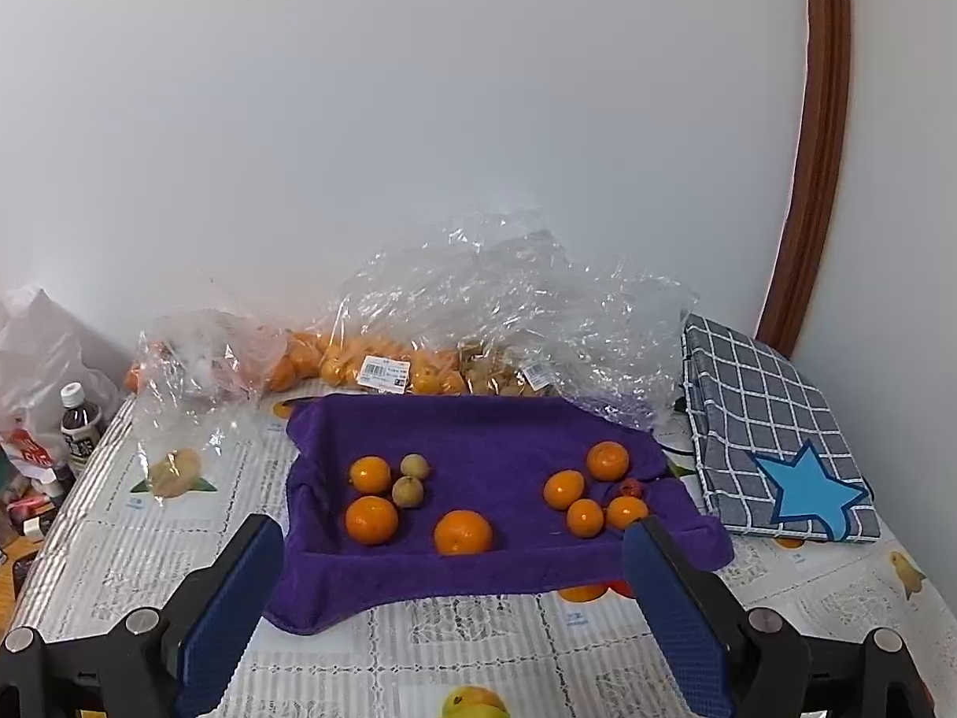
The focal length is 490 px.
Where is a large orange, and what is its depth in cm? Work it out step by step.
Position in the image: (463, 531)
Edge pixels: (433, 533), (491, 530)
Span in pixels = √((491 − 433)² + (533 − 530)²) = 58 px
Physical span ≈ 4.4 cm
Depth = focal length × physical span / span in pixels = 490 × 4.4 / 58 = 37.2 cm
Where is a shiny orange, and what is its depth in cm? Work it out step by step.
Position in the image: (371, 519)
Edge pixels: (345, 520), (397, 520)
Span in pixels = 397 − 345 = 52 px
Physical span ≈ 4.1 cm
Depth = focal length × physical span / span in pixels = 490 × 4.1 / 52 = 38.6 cm
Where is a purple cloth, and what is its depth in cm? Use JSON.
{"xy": [493, 453], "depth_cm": 48.3}
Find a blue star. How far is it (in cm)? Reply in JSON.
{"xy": [804, 484], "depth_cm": 43.2}
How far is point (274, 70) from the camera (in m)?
0.457
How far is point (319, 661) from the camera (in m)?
0.277
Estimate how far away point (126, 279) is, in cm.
55.4
